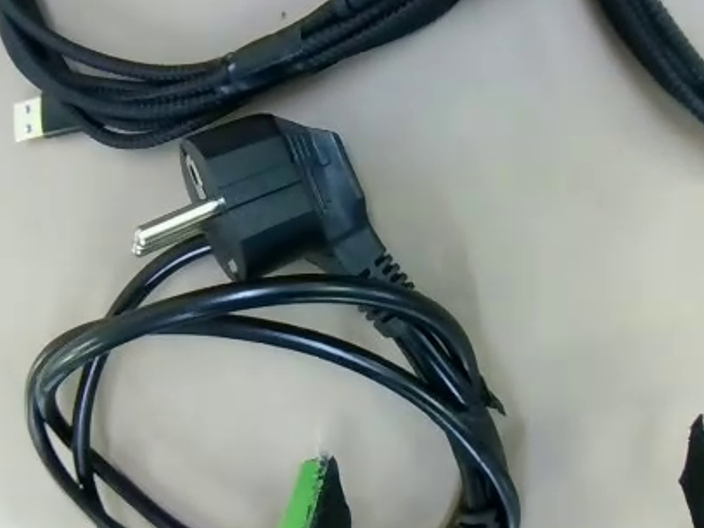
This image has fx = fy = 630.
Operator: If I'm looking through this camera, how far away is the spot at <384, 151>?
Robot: 16.3 cm
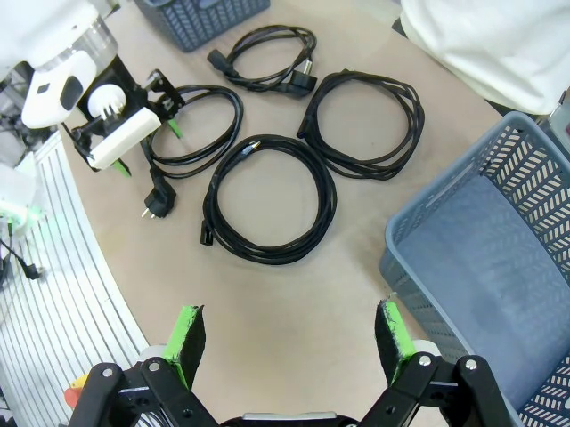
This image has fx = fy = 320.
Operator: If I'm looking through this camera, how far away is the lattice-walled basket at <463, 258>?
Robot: 34.7 cm
